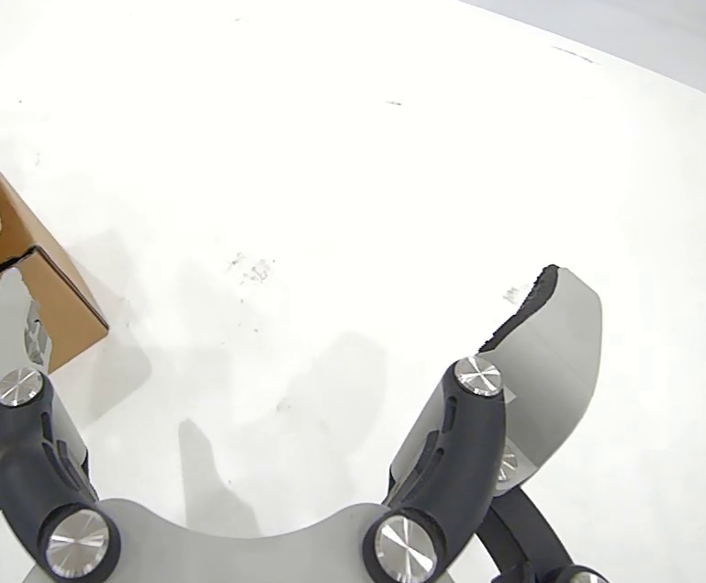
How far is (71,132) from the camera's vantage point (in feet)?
0.96

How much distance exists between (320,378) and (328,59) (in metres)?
0.26

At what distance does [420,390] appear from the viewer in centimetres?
21.9

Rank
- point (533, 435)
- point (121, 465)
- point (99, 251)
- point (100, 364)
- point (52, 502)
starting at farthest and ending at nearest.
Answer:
point (99, 251), point (100, 364), point (121, 465), point (533, 435), point (52, 502)

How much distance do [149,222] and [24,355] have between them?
7.41 inches

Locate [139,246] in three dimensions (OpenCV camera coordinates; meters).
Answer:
(-0.131, -0.024, 0.248)

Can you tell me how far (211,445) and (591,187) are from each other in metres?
0.26

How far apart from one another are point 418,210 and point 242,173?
11.4 cm

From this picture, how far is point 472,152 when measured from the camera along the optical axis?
0.967ft

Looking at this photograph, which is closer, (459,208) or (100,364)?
(100,364)

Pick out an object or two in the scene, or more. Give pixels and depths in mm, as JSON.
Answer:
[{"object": "carton", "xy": [68, 311], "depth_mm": 179}]

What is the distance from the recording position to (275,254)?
9.86 inches

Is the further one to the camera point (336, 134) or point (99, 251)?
point (336, 134)

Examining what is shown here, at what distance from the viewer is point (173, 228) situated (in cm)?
25.6

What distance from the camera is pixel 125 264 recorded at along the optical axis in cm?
24.1

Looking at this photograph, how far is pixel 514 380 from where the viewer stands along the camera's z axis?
0.272 ft

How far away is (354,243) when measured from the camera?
0.26m

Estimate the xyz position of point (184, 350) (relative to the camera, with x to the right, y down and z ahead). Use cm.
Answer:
(-8.9, 3.3, 22.0)
